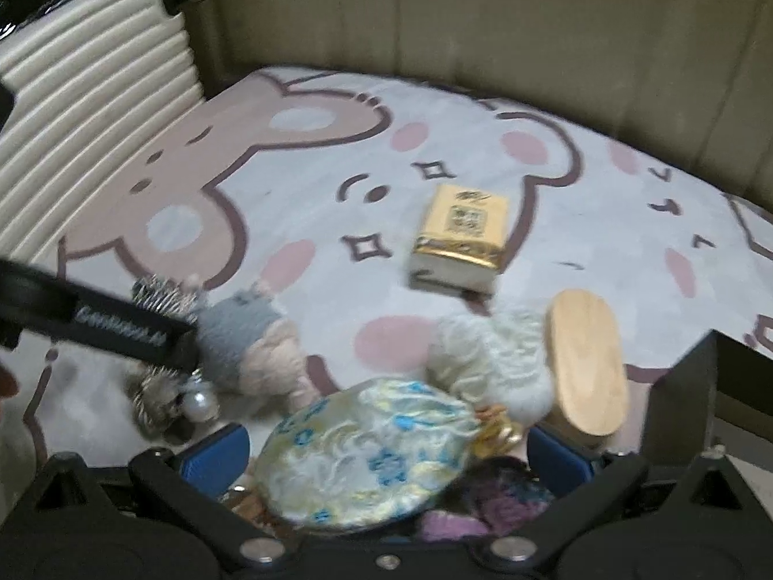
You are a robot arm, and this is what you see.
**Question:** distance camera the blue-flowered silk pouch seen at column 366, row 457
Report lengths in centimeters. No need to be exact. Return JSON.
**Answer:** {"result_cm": 17}

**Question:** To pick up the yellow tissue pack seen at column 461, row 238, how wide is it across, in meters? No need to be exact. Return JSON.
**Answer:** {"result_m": 0.06}

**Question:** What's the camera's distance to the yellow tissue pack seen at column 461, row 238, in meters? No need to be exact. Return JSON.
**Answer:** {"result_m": 0.27}

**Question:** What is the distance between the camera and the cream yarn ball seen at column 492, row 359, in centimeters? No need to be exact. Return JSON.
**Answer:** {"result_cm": 21}

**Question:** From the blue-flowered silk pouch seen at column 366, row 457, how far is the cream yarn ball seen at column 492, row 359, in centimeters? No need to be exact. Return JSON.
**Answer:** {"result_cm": 8}

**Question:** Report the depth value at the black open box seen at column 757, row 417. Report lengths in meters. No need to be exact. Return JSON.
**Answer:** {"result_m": 0.21}

